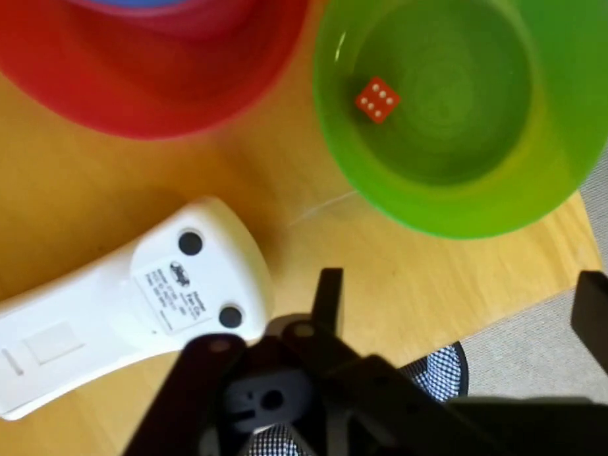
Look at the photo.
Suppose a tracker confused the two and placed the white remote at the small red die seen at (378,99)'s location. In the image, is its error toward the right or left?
Right
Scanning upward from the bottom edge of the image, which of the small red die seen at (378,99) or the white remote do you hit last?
The small red die
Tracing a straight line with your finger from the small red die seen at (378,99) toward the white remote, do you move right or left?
Left
